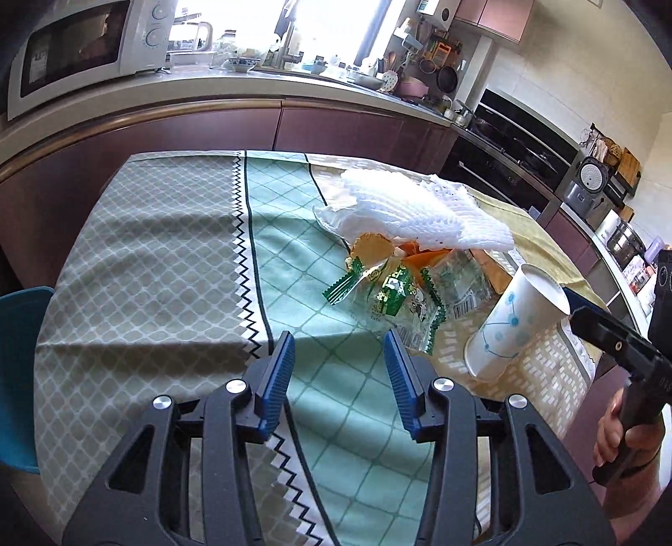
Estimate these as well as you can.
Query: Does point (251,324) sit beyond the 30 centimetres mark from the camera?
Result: no
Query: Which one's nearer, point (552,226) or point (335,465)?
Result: point (335,465)
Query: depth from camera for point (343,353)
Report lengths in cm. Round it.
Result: 15
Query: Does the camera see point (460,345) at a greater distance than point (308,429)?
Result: yes
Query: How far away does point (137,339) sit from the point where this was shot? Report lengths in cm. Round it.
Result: 11
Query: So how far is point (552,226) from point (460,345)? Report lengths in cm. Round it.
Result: 169
